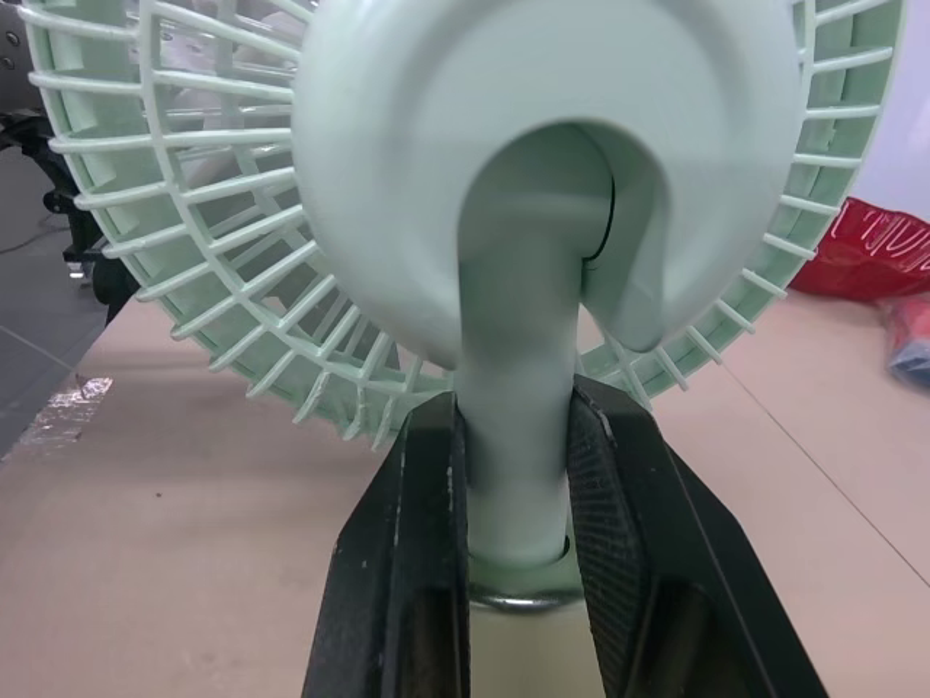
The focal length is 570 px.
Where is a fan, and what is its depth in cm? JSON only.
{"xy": [176, 98], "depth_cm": 8.3}
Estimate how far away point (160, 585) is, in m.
0.204
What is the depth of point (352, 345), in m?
0.101
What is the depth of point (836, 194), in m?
0.100
